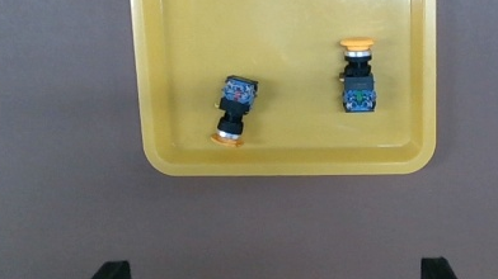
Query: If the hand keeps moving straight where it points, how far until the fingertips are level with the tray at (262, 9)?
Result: 40.9 cm
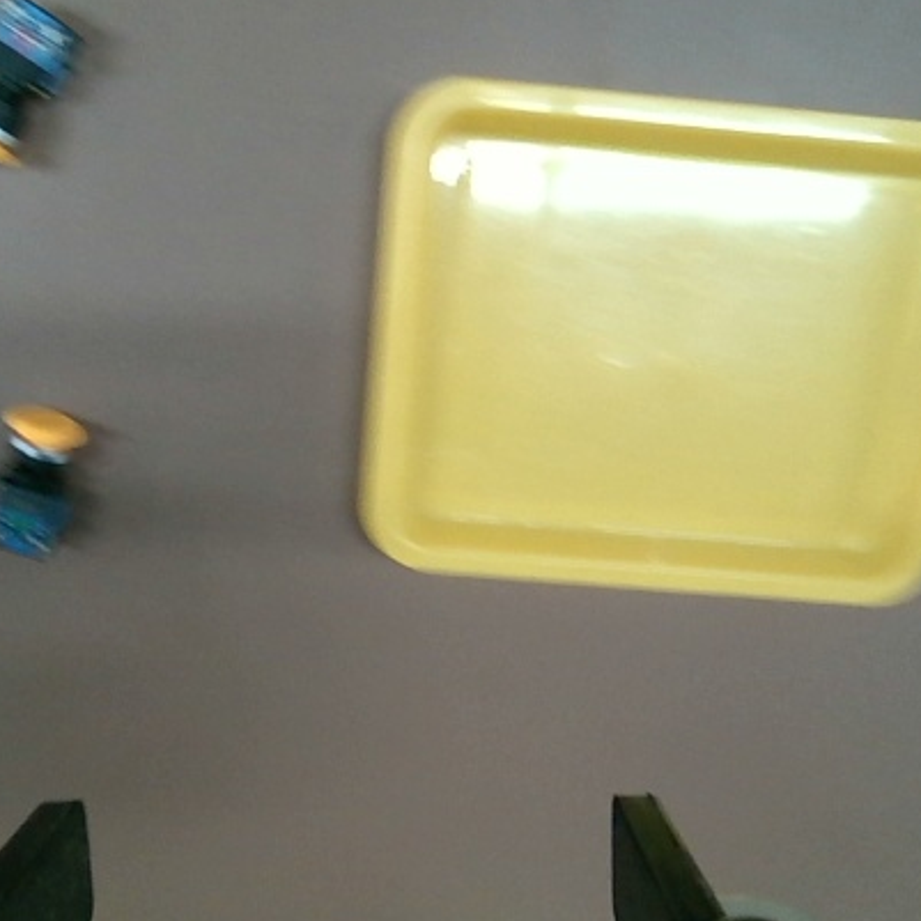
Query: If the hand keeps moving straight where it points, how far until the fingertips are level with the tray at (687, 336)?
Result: 35.1 cm
